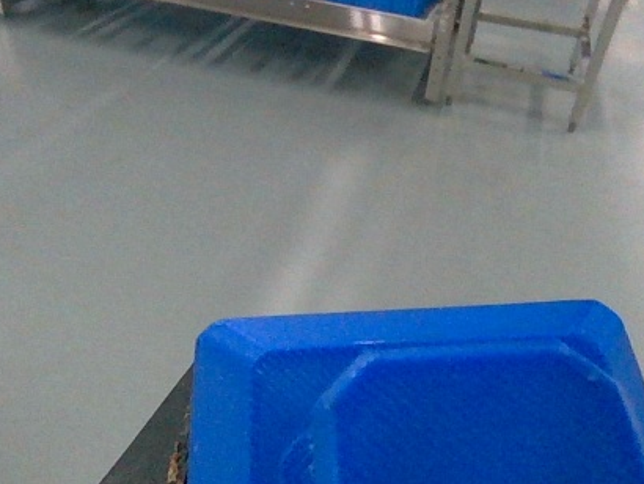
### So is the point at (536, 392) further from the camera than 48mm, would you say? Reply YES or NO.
YES

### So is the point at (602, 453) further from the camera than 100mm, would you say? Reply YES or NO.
NO

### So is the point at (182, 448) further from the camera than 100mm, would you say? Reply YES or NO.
NO

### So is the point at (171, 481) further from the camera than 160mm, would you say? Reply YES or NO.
NO

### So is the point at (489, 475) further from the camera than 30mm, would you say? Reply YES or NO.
YES

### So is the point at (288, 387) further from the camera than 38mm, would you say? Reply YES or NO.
YES

